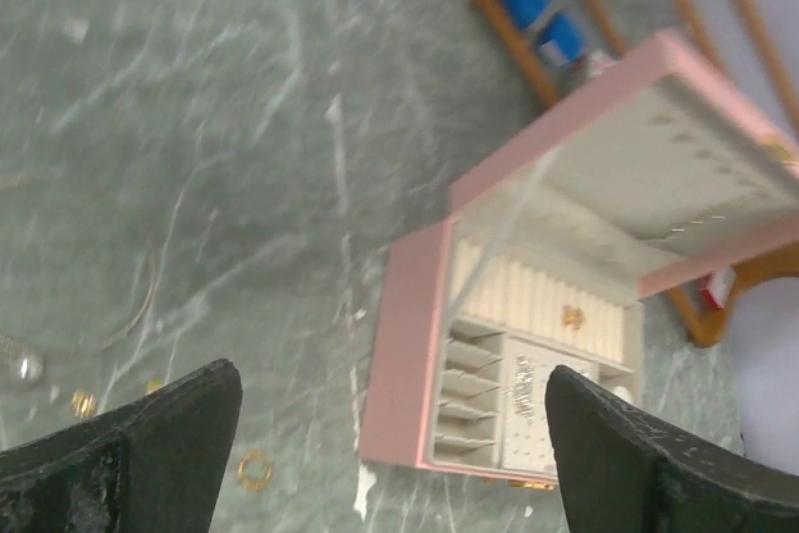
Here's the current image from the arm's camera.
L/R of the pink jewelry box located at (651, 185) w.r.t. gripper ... right
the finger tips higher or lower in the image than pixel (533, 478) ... higher
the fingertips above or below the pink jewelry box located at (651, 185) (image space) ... below
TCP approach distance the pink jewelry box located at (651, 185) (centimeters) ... 22.9
